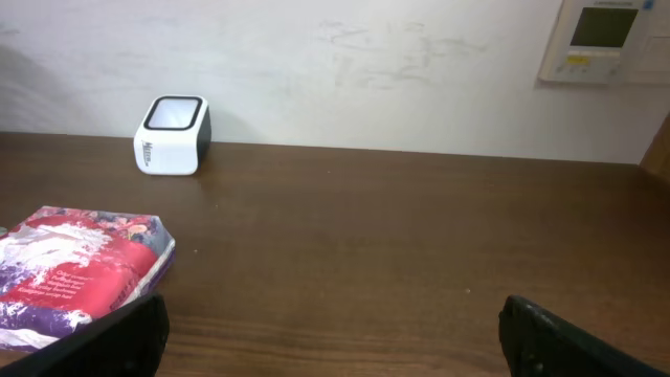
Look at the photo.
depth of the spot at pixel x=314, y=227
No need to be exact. I'd say 41 cm.
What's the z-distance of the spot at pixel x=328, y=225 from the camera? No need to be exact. Maybe 42 cm.
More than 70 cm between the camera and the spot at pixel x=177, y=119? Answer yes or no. No.
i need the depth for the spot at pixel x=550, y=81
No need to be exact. 55 cm from the camera.
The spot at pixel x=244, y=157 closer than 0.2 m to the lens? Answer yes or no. No.
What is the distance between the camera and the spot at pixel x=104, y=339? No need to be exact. I'd say 7 cm.
